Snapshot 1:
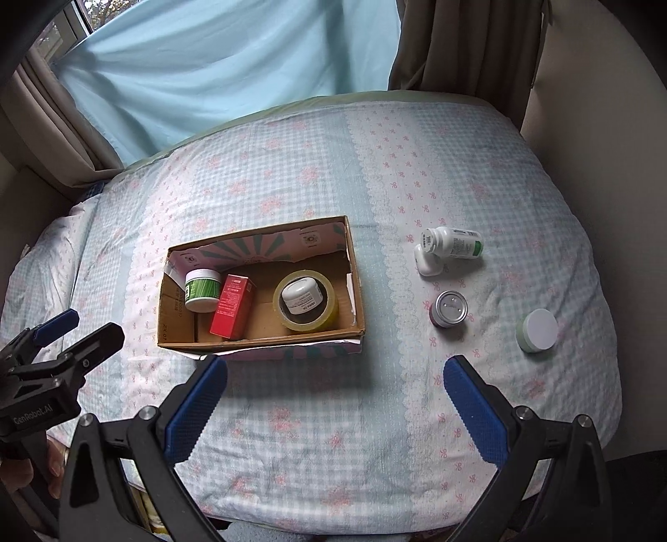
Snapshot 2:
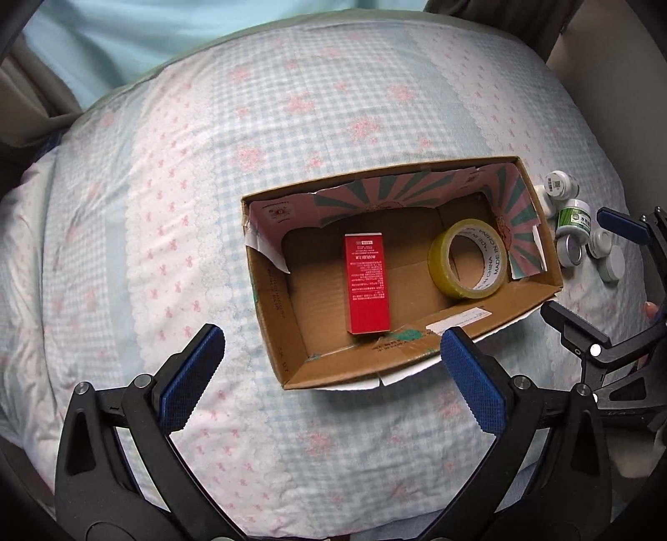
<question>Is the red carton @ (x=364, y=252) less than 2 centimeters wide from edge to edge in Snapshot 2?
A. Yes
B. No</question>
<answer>B</answer>
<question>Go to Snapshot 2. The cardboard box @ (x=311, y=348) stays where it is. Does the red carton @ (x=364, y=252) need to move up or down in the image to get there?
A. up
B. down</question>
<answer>B</answer>
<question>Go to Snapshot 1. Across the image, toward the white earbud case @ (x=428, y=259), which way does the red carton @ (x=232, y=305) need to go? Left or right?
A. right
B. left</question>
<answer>A</answer>
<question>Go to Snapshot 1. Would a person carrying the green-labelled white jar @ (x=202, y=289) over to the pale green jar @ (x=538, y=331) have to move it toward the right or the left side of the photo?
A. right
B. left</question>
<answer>A</answer>
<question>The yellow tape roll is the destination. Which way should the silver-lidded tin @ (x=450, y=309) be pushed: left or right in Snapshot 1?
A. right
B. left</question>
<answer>B</answer>
